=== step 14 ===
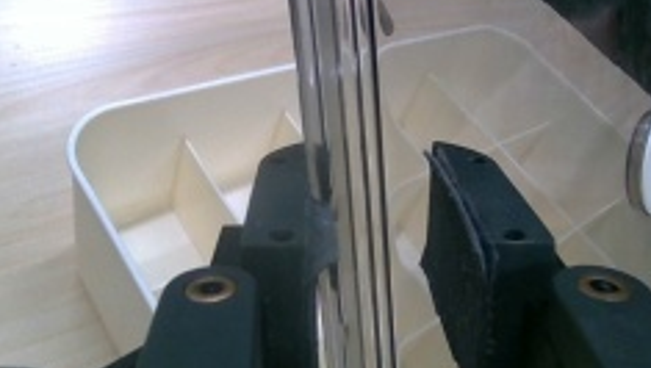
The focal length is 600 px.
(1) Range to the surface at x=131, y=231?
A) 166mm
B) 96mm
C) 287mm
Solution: C) 287mm
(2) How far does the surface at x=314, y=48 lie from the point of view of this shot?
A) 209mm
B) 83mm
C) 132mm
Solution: B) 83mm
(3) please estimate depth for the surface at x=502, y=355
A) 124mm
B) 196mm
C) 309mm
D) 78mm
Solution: D) 78mm
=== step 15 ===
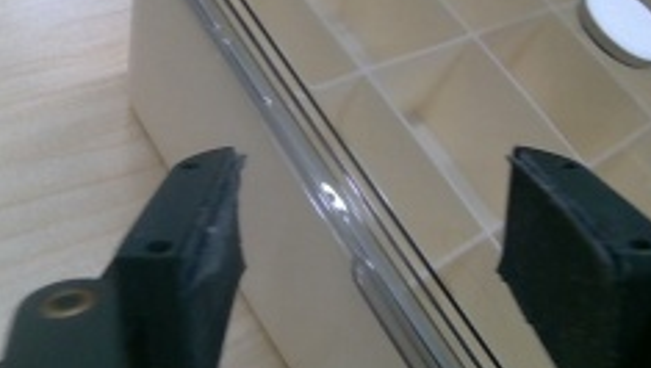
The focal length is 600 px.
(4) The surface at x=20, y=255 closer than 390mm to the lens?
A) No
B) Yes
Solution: B) Yes
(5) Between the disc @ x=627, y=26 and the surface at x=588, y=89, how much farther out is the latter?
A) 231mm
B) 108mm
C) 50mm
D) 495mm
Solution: C) 50mm
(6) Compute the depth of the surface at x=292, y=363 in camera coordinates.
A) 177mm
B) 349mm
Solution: A) 177mm
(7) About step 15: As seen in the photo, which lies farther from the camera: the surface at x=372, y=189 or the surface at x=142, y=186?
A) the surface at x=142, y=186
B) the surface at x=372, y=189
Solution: A) the surface at x=142, y=186
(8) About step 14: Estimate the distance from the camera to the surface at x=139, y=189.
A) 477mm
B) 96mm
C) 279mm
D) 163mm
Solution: C) 279mm
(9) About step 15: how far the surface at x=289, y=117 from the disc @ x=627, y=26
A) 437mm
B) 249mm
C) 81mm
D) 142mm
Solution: D) 142mm
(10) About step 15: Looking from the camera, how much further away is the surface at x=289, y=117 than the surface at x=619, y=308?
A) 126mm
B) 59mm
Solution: B) 59mm
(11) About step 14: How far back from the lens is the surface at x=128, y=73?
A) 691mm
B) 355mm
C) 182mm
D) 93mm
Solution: B) 355mm
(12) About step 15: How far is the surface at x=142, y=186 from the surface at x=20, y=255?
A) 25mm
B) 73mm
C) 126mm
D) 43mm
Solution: D) 43mm
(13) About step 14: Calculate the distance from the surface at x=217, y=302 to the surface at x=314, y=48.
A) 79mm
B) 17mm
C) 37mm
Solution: C) 37mm
